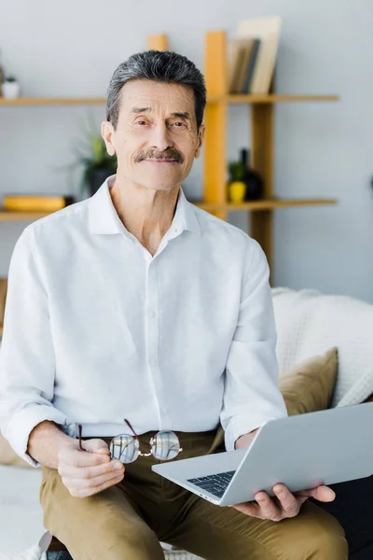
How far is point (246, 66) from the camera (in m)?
3.93
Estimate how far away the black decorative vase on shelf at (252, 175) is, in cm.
410.9
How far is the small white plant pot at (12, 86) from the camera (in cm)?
362.1
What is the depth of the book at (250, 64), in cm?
395.5
